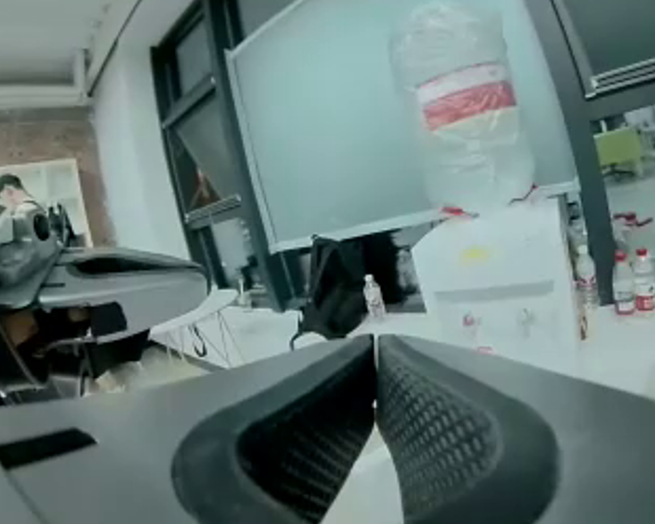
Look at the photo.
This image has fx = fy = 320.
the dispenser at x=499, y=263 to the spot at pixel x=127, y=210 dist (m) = 3.01
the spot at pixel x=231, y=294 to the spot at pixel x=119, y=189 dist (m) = 1.98
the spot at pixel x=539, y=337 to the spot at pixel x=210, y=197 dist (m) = 2.32
